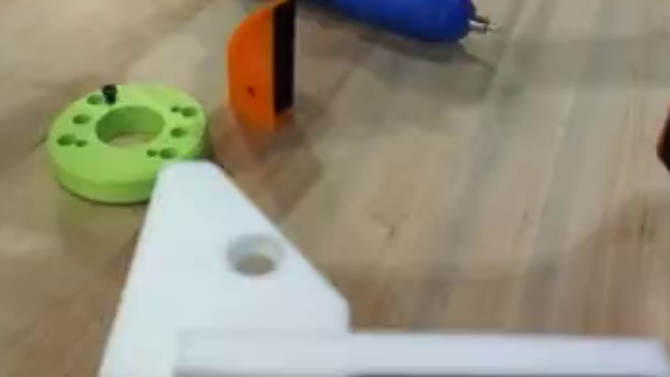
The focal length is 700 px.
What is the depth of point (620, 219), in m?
0.394
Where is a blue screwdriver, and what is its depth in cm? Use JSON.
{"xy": [400, 0], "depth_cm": 50.7}
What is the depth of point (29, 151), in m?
0.407
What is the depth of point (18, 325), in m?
0.316
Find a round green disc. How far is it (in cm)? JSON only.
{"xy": [112, 144], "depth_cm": 41.2}
